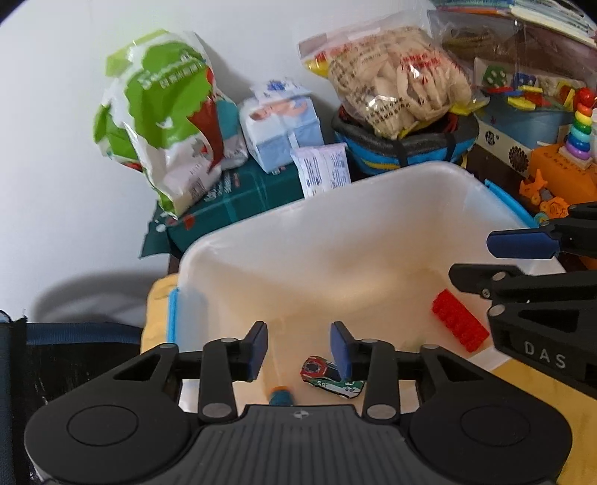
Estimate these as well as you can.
Q1. Distance, the white plastic bin at [335, 209] to the red brick at [458, 324]?
A) 176 millimetres B) 83 millimetres
A1. A) 176 millimetres

Q2. What's the length of the vector from the dark green box at [231, 197] to the small toy car at [330, 377]?
A) 273 millimetres B) 500 millimetres C) 82 millimetres D) 149 millimetres
A2. A) 273 millimetres

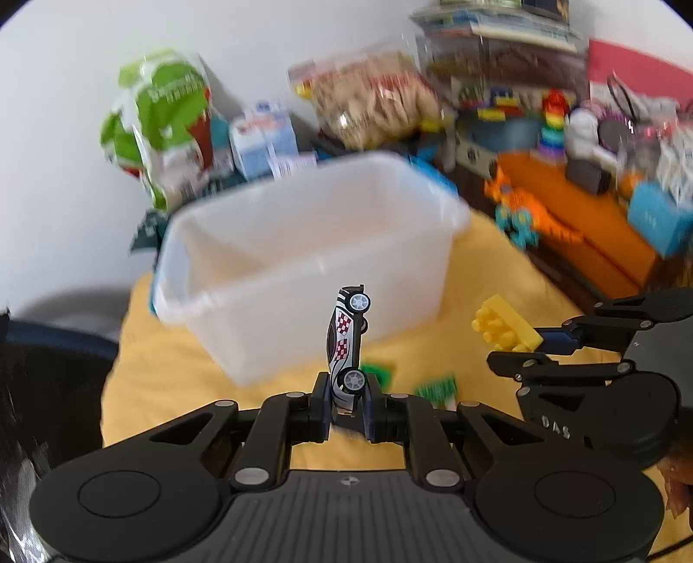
Q3. Distance, the orange dinosaur toy at [529, 212] to the white toy car at [347, 342]?
A) 273 millimetres B) 187 millimetres C) 398 millimetres D) 128 millimetres
A3. C) 398 millimetres

Q4. What's the length of the vector from the yellow cloth at [173, 373] to pixel [498, 328]?
A) 237 millimetres B) 341 millimetres C) 707 millimetres D) 491 millimetres
A4. B) 341 millimetres

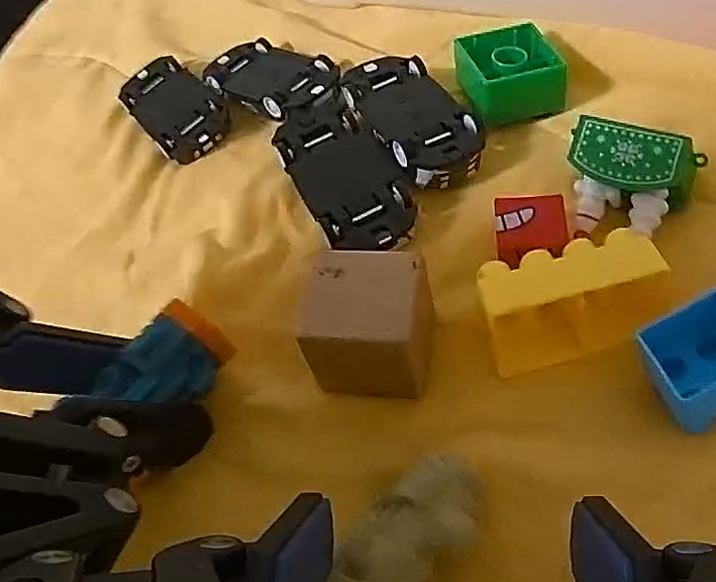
Q5. Distance, the green block at [511, 74] to the yellow brick at [570, 299]?
A) 53 millimetres B) 101 millimetres
A5. B) 101 millimetres

Q6. What's the length of the vector from the brown cube at [368, 324] to the small red block at [529, 228]?
A) 118 millimetres B) 25 millimetres C) 55 millimetres
A6. C) 55 millimetres

